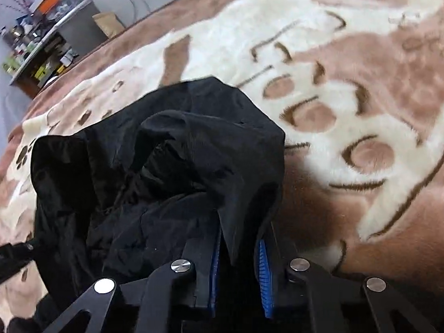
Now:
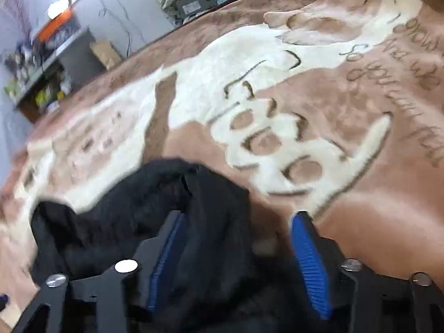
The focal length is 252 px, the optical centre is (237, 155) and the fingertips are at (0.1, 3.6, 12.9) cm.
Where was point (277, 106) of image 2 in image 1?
[324, 71]
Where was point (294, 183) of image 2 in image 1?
[361, 171]
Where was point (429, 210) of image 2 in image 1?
out of view
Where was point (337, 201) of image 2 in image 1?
[418, 198]
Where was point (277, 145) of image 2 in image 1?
[331, 119]
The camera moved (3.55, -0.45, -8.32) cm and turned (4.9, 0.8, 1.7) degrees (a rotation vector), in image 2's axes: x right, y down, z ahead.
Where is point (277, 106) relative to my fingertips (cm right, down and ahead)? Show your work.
In image 1: (324, 71)
Lens distortion: too large to triangulate
Depth ≈ 35.1 cm
Right of the camera ≈ 5.7 cm
Down from the camera ≈ -7.0 cm
Offset = (right, down, depth) − fingertips = (5.7, -7.0, 35.1) − (0.1, 3.6, 12.9) = (5.6, -10.6, 22.2) cm
Between the fingers? no
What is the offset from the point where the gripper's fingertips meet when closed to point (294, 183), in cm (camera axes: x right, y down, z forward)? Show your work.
In image 1: (361, 171)
Lens distortion: too large to triangulate
Depth ≈ 26.5 cm
Right of the camera ≈ 6.2 cm
Down from the camera ≈ 3.0 cm
Offset = (right, down, depth) − fingertips = (6.2, 3.0, 26.5) − (0.1, 3.6, 12.9) = (6.1, -0.6, 13.6) cm
Between the fingers? no
